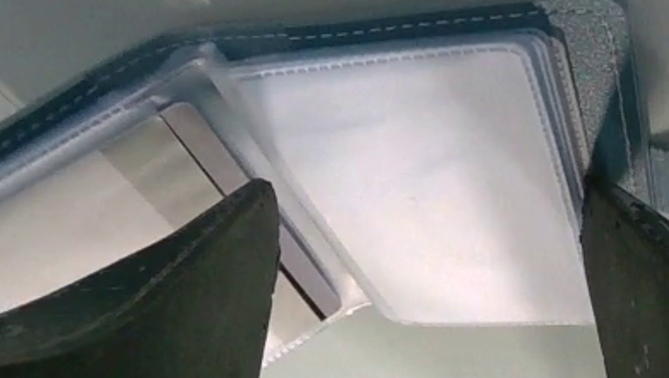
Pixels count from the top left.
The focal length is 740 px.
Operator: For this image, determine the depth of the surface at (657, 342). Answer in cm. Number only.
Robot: 9.7
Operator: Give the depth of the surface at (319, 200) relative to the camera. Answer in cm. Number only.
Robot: 16.7
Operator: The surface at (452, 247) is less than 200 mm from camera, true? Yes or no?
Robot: Yes.
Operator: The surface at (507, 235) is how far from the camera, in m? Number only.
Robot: 0.159
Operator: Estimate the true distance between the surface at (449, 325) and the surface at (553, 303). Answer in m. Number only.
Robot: 0.033
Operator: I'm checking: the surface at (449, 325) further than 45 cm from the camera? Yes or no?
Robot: No.
